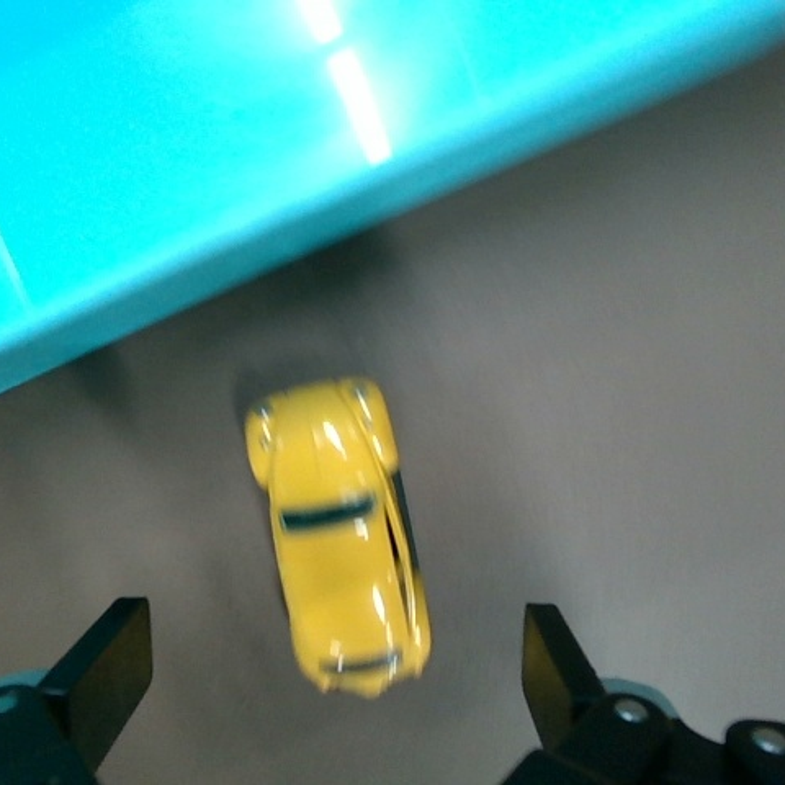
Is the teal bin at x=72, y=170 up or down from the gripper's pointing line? up
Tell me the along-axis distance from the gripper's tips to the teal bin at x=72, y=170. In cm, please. roughly 6.2 cm
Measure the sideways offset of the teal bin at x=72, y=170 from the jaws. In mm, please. 94 mm to the left
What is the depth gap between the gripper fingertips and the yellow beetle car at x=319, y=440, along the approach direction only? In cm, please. roughly 2.9 cm
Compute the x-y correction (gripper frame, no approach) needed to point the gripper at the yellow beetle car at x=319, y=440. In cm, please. 0.7 cm to the left and 4.8 cm up
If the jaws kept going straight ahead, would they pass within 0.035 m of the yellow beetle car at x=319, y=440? no
